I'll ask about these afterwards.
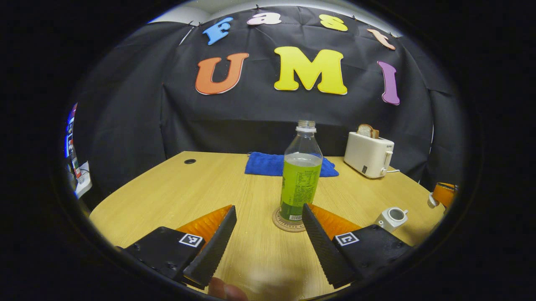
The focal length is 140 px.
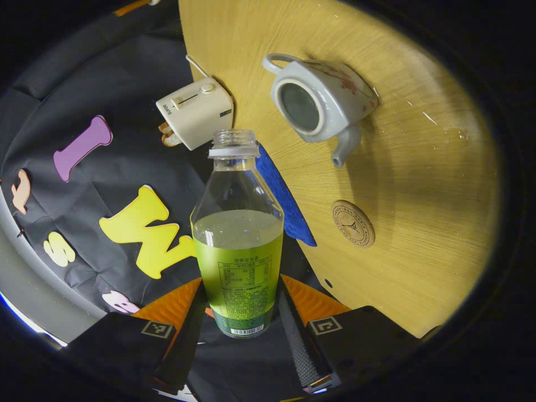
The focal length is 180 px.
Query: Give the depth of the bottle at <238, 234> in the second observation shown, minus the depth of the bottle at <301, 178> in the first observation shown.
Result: -8.2 centimetres
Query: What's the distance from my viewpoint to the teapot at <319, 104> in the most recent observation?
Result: 8.7 centimetres
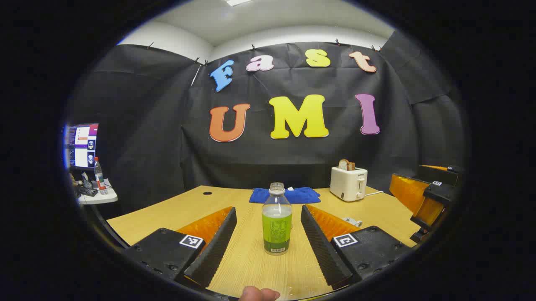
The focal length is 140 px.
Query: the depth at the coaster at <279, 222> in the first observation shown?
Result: 20.6 centimetres
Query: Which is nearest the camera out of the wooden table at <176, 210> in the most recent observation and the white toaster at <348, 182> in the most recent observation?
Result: The wooden table
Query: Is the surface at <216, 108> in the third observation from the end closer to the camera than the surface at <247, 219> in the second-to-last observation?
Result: No
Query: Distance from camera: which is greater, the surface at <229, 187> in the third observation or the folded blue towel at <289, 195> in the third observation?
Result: The surface at <229, 187> in the third observation
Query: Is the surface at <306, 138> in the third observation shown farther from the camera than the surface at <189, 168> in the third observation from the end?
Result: Yes
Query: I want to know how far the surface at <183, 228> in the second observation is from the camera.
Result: 49.1 centimetres
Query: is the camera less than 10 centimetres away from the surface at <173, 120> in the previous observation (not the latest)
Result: No
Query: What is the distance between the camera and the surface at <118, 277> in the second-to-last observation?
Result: 45.5 centimetres
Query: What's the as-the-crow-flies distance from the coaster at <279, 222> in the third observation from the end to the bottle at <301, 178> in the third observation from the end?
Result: 11.3 centimetres
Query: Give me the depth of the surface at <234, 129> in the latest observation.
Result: 75.3 centimetres
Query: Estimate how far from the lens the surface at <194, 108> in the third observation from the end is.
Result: 54.0 centimetres
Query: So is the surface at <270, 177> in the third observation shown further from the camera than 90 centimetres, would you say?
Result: No
